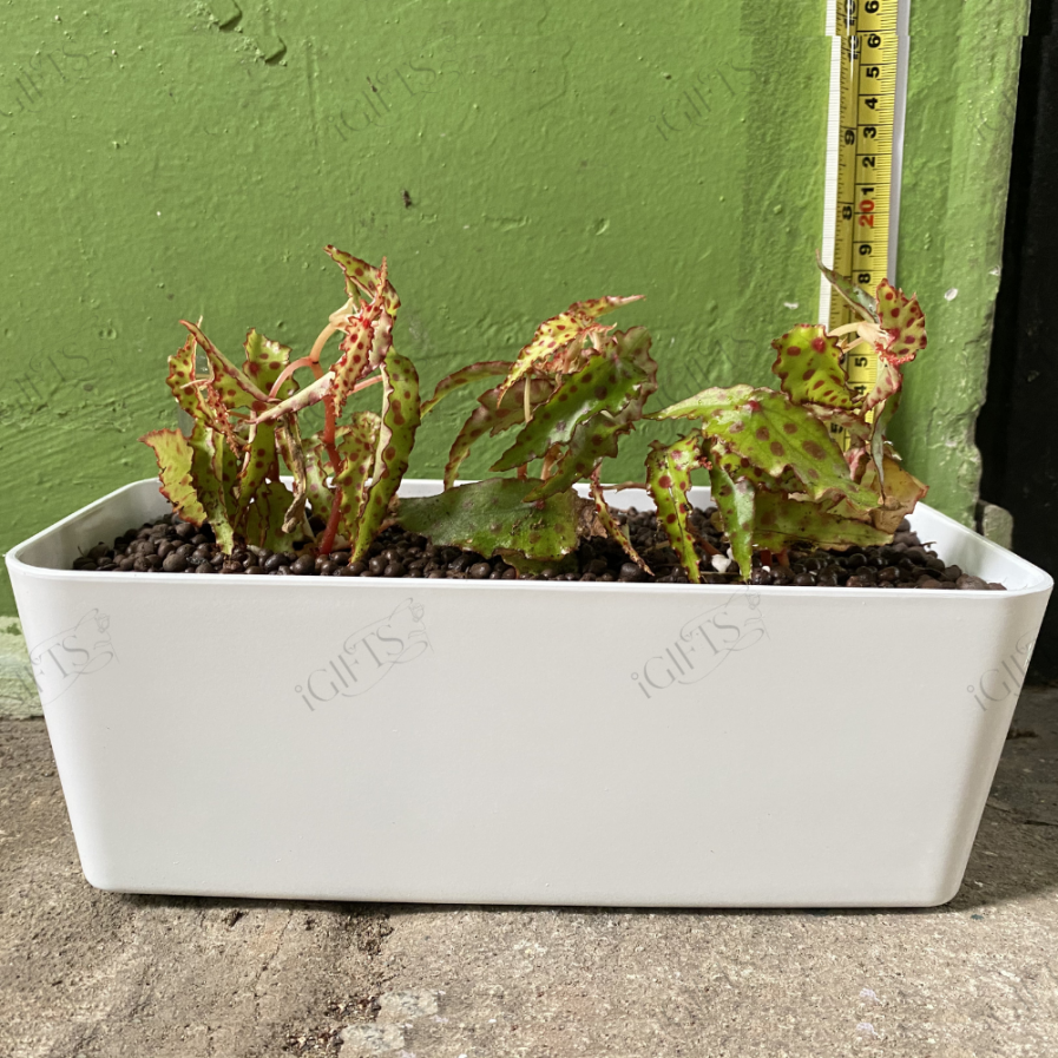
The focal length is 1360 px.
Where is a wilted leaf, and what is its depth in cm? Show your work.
Position in the image: (391, 446)
Endpoints: (362, 557), (407, 359)
Span in pixels = sqrt((407 - 362)**2 + (557 - 359)**2) = 203 px
Real span ~ 5.8 cm
Depth = focal length * real span / span in pixels = 1360 * 5.8 / 203 = 38.9 cm
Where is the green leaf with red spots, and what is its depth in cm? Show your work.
Position in the image: (776, 440)
Endpoints: (694, 398), (875, 497)
Span in pixels = sqrt((875 - 694)**2 + (497 - 398)**2) = 206 px
Real span ~ 5.8 cm
Depth = focal length * real span / span in pixels = 1360 * 5.8 / 206 = 38.3 cm
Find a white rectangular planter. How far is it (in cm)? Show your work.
Position in the image: (524, 729)
Endpoints: (50, 715), (998, 743)
Span in pixels = sqrt((998 - 50)**2 + (743 - 715)**2) = 948 px
Real span ~ 26.4 cm
Depth = focal length * real span / span in pixels = 1360 * 26.4 / 948 = 37.9 cm
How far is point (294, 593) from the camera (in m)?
0.369
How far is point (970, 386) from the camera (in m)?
0.516
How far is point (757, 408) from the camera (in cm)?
38.6
